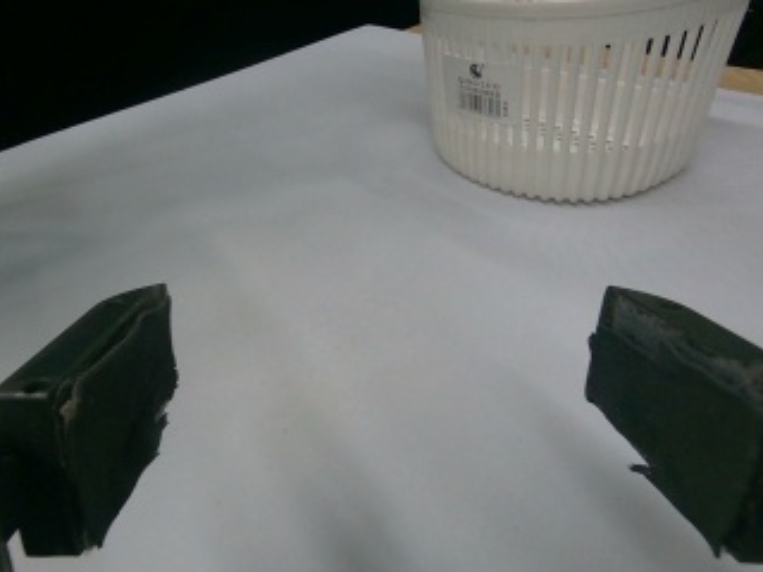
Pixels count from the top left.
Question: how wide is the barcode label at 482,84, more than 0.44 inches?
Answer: Yes

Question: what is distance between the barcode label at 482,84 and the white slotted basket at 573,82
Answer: 1.7 inches

